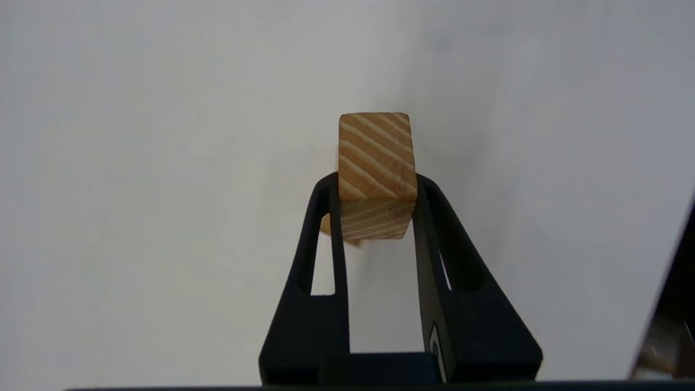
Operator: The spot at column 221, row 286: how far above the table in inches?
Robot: 0.0 in
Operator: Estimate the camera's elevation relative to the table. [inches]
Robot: 10.2 in
